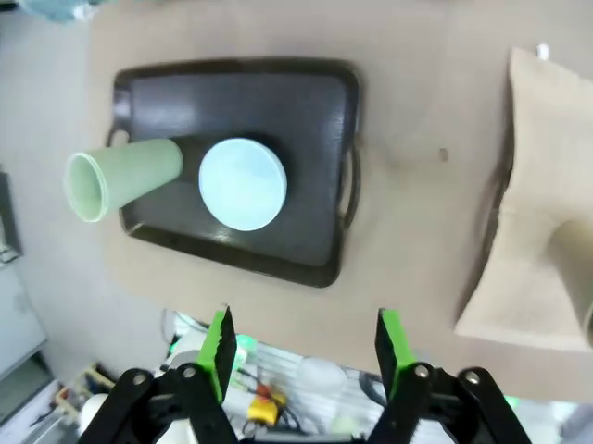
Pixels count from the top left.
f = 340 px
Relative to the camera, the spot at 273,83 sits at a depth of 0.39 meters.
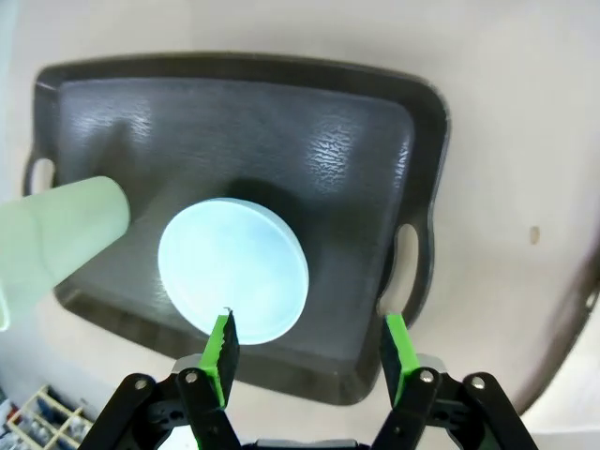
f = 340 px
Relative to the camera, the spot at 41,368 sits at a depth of 2.33 meters.
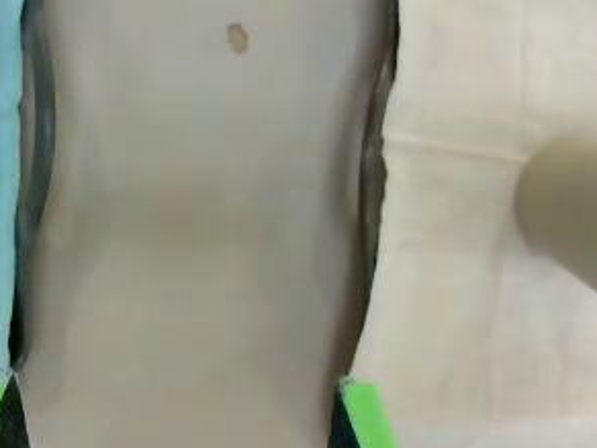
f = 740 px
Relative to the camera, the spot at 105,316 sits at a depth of 0.40 meters.
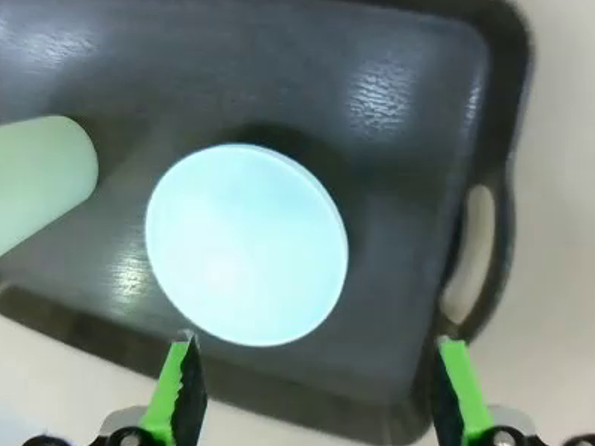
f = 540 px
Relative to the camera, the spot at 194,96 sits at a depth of 0.32 meters.
